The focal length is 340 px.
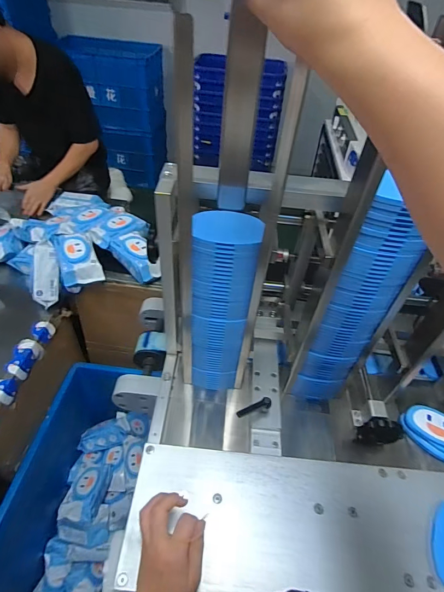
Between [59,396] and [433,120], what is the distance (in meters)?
1.163

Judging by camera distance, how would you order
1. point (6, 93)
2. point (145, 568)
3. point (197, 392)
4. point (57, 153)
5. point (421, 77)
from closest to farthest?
point (421, 77), point (145, 568), point (197, 392), point (6, 93), point (57, 153)

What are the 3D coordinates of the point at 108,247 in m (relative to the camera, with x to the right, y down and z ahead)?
(-0.341, -0.145, 1.026)

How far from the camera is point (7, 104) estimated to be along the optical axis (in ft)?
4.340

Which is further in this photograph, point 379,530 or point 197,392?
point 197,392

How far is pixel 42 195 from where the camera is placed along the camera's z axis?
4.380ft

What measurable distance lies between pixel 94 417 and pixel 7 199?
87.3 centimetres

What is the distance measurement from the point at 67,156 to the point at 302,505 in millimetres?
1413

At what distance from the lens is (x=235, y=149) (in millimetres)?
411

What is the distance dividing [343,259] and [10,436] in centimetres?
93.2

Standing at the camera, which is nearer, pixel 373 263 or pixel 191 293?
pixel 373 263

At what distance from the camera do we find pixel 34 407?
969 mm

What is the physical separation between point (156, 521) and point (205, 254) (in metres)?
0.329

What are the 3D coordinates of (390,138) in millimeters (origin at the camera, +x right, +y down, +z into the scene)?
(98, -92, 199)

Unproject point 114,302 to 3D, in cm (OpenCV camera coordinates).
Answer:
(-33.3, 1.9, 105.4)

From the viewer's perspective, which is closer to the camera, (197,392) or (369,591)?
(369,591)

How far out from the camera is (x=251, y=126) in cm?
39.5

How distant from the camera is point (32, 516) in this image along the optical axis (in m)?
0.985

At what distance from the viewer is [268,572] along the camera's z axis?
44.7cm

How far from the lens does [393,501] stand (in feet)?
1.684

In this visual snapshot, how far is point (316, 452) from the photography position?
0.596 m

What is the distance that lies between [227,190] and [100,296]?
2.349ft

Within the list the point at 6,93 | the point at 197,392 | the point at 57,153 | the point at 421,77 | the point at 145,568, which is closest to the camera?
the point at 421,77
